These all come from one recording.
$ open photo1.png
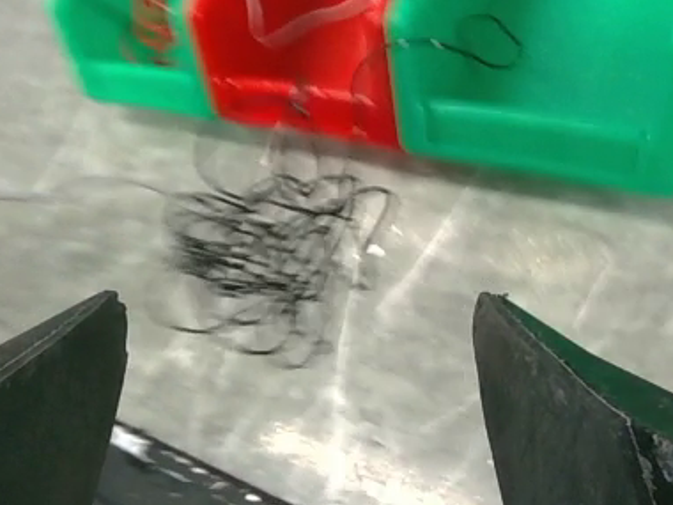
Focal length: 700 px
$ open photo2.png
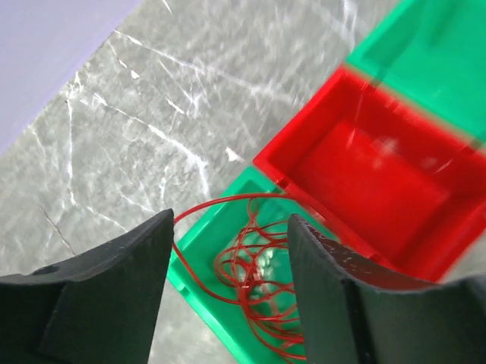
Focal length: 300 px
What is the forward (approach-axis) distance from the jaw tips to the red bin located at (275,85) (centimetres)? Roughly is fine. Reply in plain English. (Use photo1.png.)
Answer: 20 centimetres forward.
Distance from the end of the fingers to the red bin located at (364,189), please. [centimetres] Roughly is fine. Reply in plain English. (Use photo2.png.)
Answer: 20 centimetres, roughly.
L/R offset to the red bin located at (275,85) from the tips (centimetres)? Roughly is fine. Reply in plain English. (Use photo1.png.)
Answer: Roughly 2 centimetres left for the red bin located at (275,85).
